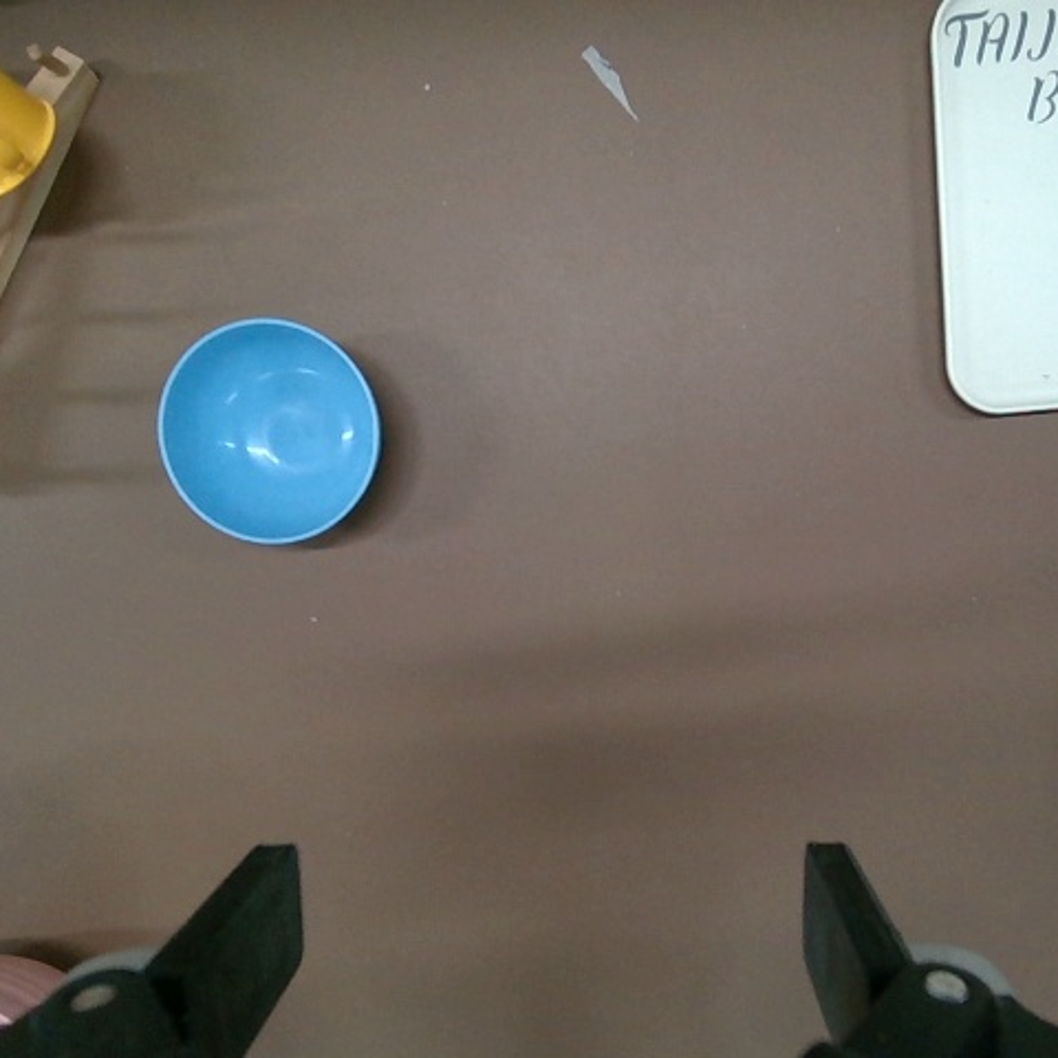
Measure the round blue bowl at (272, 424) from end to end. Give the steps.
True size ~ 13.6 cm
Edge pixels: (270, 318), (270, 543)
Apparent size = 543 - 318 = 225 px
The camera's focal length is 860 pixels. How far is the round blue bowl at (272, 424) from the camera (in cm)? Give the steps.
Distance from the camera = focal length * true size / apparent size = 860 * 13.6 / 225 = 52.0 cm
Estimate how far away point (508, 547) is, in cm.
56.4
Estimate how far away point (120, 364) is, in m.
0.56
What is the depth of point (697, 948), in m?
0.59
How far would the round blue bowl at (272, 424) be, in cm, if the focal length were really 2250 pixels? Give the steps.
Distance from the camera = focal length * true size / apparent size = 2250 * 13.6 / 225 = 136.0 cm
